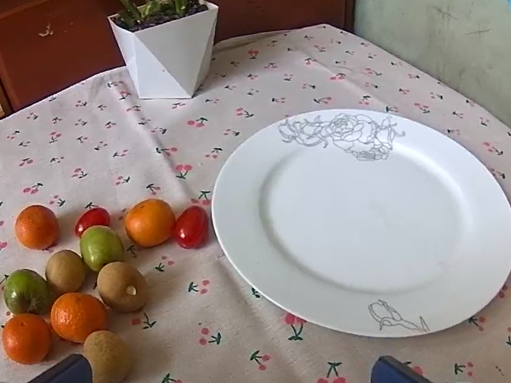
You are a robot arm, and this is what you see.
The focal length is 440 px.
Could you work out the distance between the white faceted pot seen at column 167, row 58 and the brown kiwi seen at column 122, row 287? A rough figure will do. Approximately 24 cm.
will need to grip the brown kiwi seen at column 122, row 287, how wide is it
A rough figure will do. Close to 3 cm.
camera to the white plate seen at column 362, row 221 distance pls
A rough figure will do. 28 cm or so.
